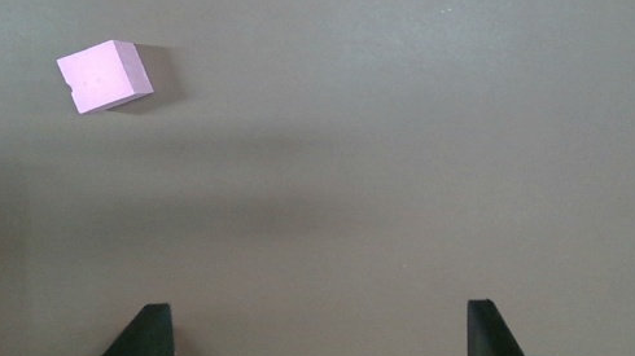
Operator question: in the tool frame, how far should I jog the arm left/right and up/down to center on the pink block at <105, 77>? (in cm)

It's 24.1 centimeters left and 6.8 centimeters up in the gripper's frame.

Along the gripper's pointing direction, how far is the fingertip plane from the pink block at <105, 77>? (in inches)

The pink block at <105, 77> is 14.2 inches ahead.

